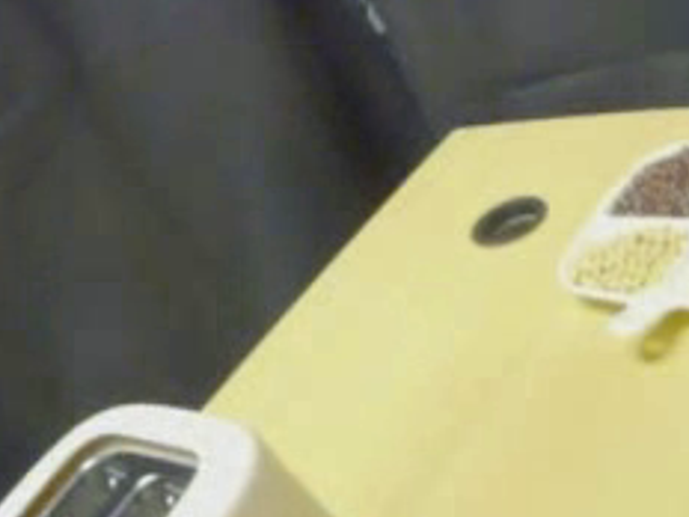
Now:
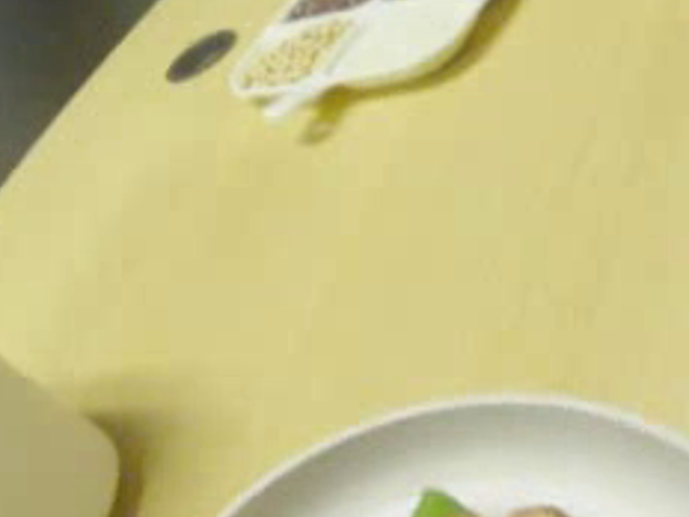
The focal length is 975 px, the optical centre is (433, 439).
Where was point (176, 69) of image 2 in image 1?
[483, 229]
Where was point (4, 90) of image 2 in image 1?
[286, 203]
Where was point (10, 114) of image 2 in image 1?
[282, 221]
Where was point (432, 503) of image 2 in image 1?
out of view
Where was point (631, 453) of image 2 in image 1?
out of view
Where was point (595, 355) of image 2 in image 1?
out of view
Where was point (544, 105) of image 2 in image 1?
out of view
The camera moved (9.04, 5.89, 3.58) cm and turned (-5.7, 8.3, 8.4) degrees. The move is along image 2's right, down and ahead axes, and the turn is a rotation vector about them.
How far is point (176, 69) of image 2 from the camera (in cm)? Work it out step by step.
Same point in image 1: (483, 229)
Lens distortion: too large to triangulate
Depth ≈ 61.0 cm
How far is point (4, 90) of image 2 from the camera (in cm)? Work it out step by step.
Same point in image 1: (286, 203)
Lens distortion: too large to triangulate
Depth ≈ 82.7 cm
